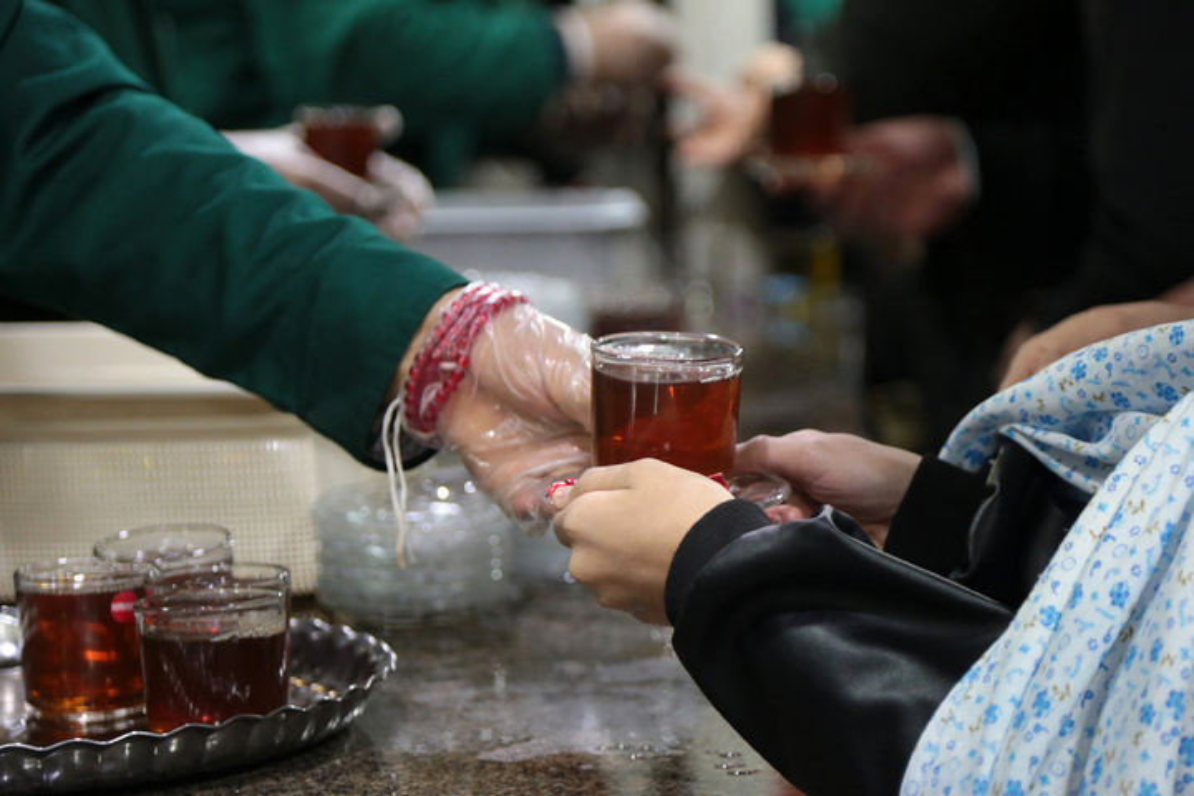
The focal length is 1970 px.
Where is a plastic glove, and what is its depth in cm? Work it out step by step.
Location: (523, 412)
Endpoints: (524, 529), (529, 305)
Size in pixels = √((529 − 524)² + (529 − 305)²) = 224 px
Physical size ≈ 10.4 cm
Depth = focal length × physical size / size in pixels = 1970 × 10.4 / 224 = 91.5 cm
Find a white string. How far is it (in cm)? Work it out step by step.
Location: (395, 475)
Endpoints: (390, 402), (403, 567)
Size in pixels = √((403 − 390)² + (567 − 402)²) = 166 px
Physical size ≈ 7.9 cm
Depth = focal length × physical size / size in pixels = 1970 × 7.9 / 166 = 93.8 cm
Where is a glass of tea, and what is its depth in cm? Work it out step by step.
Location: (80, 647)
Endpoints: (75, 559), (85, 737)
Size in pixels = √((85 − 75)² + (737 − 559)²) = 178 px
Physical size ≈ 8.0 cm
Depth = focal length × physical size / size in pixels = 1970 × 8.0 / 178 = 88.5 cm
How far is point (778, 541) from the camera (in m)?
0.73
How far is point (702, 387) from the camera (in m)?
0.83
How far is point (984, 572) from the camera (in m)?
0.85
